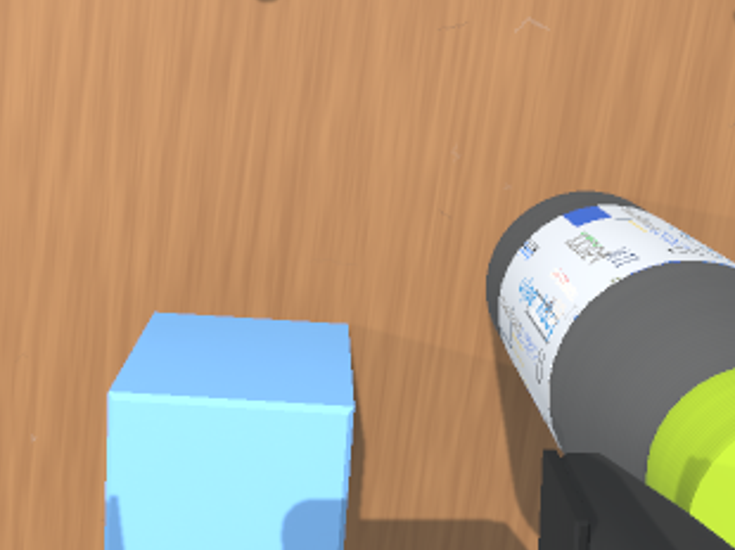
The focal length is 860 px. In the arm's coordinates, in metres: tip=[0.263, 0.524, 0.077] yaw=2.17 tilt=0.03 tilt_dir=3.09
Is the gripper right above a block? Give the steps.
Block: at (228, 465)
Where the gripper would land: (289, 273)
Gap right in the image ≈ -0.009 m
Gap up in the image ≈ -0.022 m
Image right, in the arm's axes = (cos(yaw), sin(yaw)) = (cos(2.17), sin(2.17)) = (-0.564, 0.826)
Image up, in the arm's axes = (-sin(yaw), cos(yaw)) = (-0.826, -0.564)
Move = gap right × image right + gap up × image up = -0.009 × (-0.564, 0.826) + (-0.022) × (-0.826, -0.564) = (0.023, 0.005) m
New position = tip + move = (0.263, 0.524) + (0.023, 0.005) = (0.286, 0.529) m
Distance to move = √(0.023² + 0.005²) = 0.024 m
Lined up (within 0.02 m)? 0.024 ≥ 0.02, so no
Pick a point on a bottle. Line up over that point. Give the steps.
Bottle: at (710, 397)
Where the gripper would land: (289, 273)
Gap right in the image ≈ 0.056 m
Gap up in the image ≈ 0.010 m (measured parallel to the ground, though from here the point appears below the landing spot)
Image right, in the arm's axes = (cos(yaw), sin(yaw)) = (cos(2.17), sin(2.17)) = (-0.564, 0.826)
Image up, in the arm's axes = (-sin(yaw), cos(yaw)) = (-0.826, -0.564)
Move = gap right × image right + gap up × image up = 0.056 × (-0.564, 0.826) + 0.010 × (-0.826, -0.564) = (-0.040, 0.041) m
New position = tip + move = (0.263, 0.524) + (-0.040, 0.041) = (0.223, 0.565) m
Distance to move = √((-0.040)² + 0.041²) = 0.057 m
Already lined up (within 0.02 m)? 0.057 ≥ 0.02, so no
